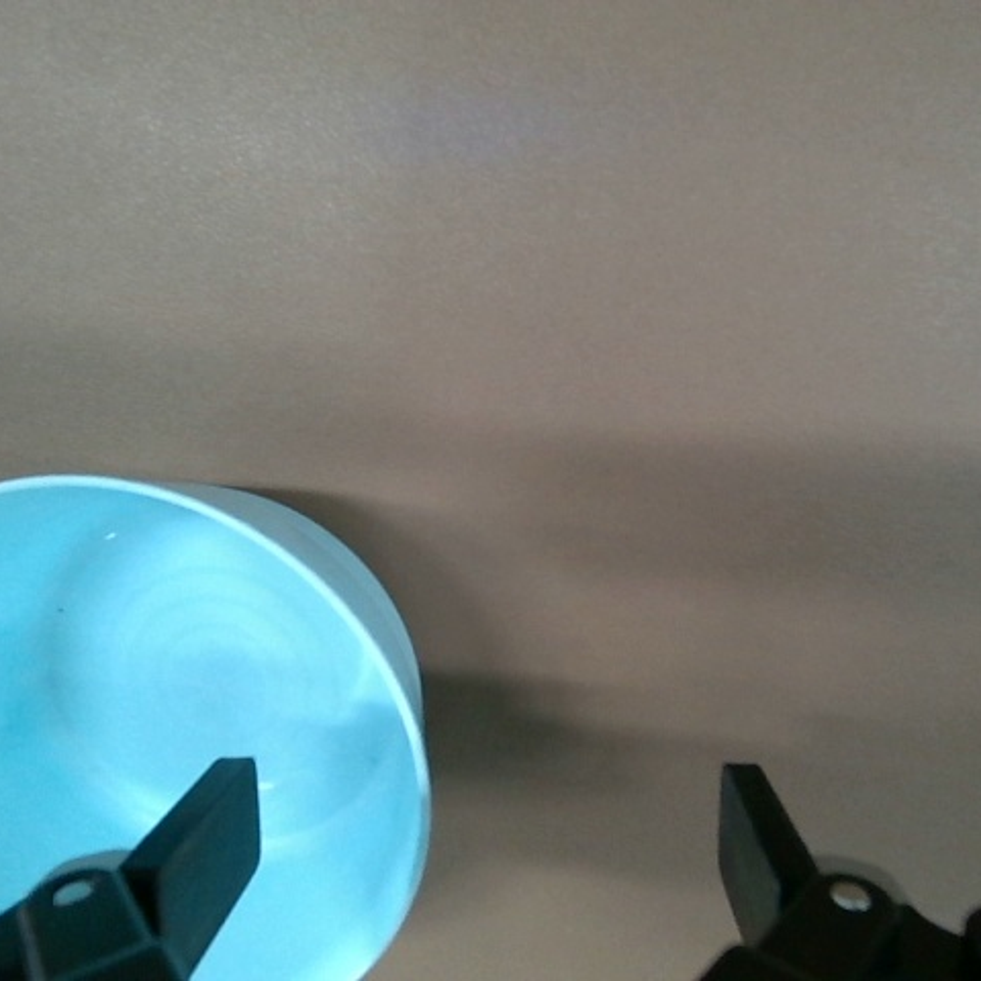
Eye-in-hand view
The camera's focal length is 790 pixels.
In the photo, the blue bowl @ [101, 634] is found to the left of the gripper.
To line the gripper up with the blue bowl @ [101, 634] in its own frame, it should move 95 mm to the left and 24 mm up.
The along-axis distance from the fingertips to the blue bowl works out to 25 mm.
